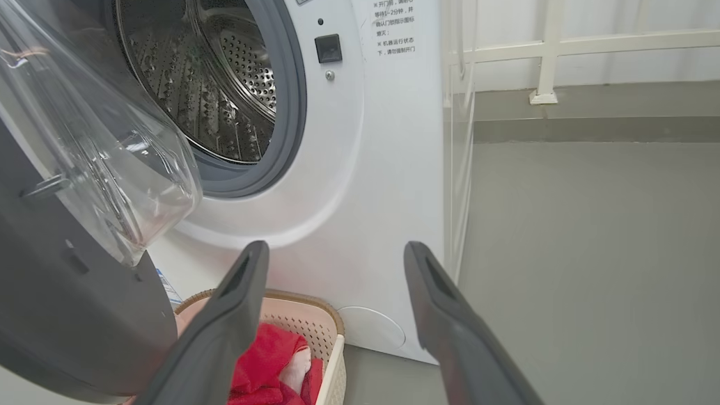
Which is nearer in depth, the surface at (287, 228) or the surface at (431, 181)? The surface at (431, 181)
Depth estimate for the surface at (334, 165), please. 35.3 cm
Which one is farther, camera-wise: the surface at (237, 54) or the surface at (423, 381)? The surface at (237, 54)
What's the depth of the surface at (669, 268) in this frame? 59.1 cm
